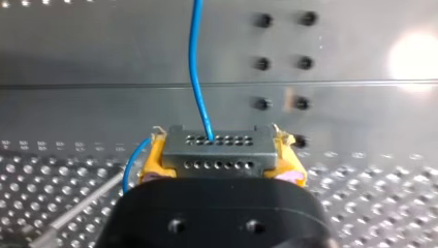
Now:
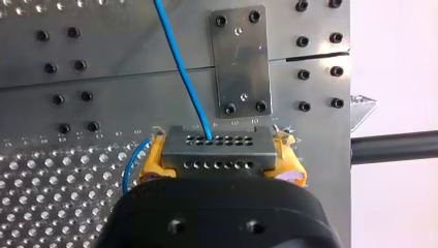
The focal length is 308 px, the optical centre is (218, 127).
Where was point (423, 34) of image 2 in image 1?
out of view
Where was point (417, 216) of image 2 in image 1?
out of view
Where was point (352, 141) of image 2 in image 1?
out of view
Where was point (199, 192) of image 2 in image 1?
on the gripper
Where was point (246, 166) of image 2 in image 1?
moved
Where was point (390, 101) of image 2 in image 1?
out of view
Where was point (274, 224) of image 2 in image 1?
on the gripper
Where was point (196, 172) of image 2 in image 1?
moved
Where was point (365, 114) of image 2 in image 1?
out of view
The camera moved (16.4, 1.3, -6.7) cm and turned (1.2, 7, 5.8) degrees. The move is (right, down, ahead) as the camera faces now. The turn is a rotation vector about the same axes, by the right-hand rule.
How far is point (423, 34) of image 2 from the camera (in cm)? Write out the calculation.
In image 1: out of view, so can't triangulate
Depth ≈ 30.2 cm
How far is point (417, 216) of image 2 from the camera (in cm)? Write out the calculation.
In image 1: out of view, so can't triangulate
Depth ≈ 36.2 cm
